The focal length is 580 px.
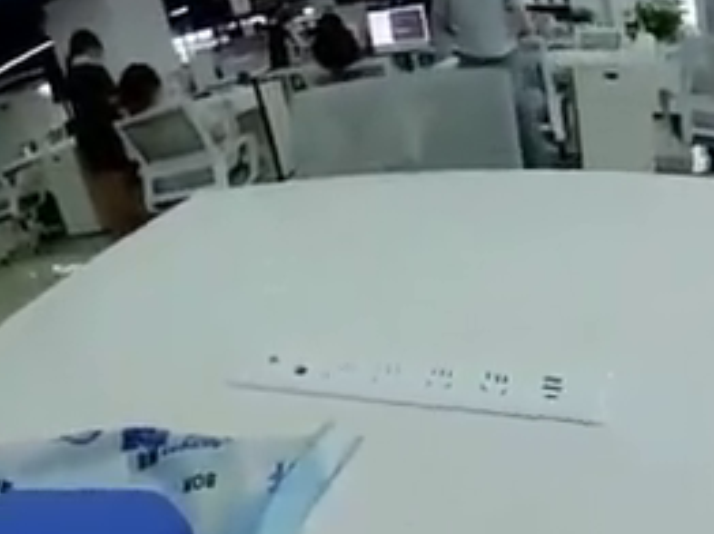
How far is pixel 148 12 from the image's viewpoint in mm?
4885

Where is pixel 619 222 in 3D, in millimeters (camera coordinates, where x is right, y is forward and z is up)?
(326, 659, 69)

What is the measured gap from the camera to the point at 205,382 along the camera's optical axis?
1.518 ft

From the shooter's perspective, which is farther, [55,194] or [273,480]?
[55,194]

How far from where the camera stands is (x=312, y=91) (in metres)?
1.13

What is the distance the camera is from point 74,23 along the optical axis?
4570 millimetres

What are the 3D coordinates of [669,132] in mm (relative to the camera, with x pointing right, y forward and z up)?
(1660, 2655, 778)

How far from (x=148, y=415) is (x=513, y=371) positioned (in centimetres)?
28.8

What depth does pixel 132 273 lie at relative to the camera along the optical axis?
760 mm

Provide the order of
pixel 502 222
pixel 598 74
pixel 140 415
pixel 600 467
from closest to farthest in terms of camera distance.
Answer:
pixel 600 467, pixel 140 415, pixel 502 222, pixel 598 74

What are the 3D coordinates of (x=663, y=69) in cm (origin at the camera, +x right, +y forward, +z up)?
(161.3, 254.3, 108.0)

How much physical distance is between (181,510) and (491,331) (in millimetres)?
353

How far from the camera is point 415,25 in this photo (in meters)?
3.14

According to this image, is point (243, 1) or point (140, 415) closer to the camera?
point (140, 415)

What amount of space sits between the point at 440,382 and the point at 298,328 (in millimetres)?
162

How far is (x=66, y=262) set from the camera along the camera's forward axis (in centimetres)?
351.3

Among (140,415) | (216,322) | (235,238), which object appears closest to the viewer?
(140,415)

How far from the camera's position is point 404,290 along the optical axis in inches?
22.07

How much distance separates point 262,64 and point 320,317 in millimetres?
3190

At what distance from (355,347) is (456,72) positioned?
73.4 cm

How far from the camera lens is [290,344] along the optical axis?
1.631 ft

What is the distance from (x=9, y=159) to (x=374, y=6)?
131.84 inches
